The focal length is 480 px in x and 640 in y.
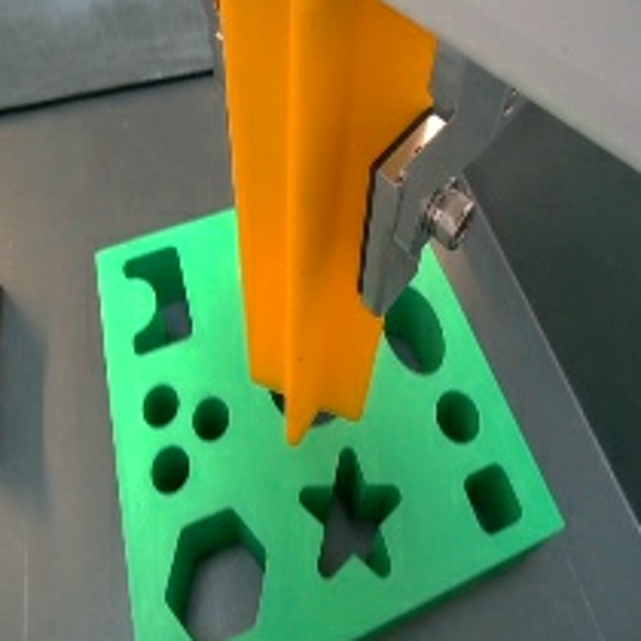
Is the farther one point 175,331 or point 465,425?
point 175,331

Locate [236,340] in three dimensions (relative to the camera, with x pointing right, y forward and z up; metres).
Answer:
(-0.054, 0.304, -0.010)

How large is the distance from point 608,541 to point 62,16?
1.868 feet

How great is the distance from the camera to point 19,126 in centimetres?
44.6

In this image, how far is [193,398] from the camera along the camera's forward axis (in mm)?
285

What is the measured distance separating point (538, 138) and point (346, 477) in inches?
9.59

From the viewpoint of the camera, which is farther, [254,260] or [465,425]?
[465,425]

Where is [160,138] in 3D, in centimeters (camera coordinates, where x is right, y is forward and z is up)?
(-15.5, 45.0, 13.2)

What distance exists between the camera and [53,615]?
0.28m

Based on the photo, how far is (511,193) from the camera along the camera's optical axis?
1.310ft

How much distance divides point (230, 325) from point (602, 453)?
26.7 cm

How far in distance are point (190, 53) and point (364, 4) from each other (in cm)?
43.6

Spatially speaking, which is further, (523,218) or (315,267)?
(523,218)

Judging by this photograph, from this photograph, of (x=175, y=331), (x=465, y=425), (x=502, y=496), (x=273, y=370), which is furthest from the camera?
(x=175, y=331)

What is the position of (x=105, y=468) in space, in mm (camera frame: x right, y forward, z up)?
(-145, 314, -75)

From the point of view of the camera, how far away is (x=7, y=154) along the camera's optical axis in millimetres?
430

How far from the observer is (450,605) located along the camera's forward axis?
294mm

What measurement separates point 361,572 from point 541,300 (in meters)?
0.23

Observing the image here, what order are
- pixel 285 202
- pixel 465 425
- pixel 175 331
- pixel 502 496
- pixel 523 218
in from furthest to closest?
pixel 523 218 → pixel 175 331 → pixel 465 425 → pixel 502 496 → pixel 285 202

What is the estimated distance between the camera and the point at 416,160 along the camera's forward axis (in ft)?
0.36

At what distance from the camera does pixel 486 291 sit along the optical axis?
0.40 m

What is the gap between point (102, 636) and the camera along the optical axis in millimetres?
273

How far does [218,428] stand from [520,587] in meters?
0.20
